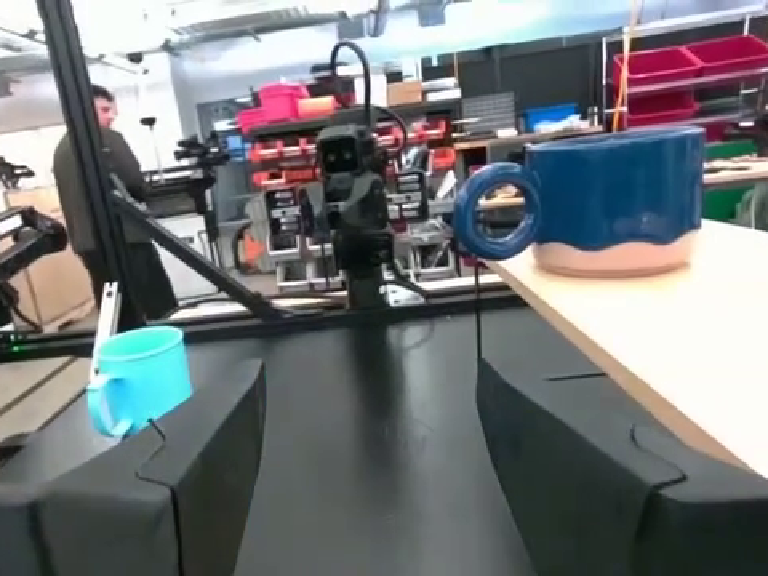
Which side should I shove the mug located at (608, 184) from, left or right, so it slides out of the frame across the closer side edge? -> Left.
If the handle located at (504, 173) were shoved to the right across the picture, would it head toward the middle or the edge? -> The edge.
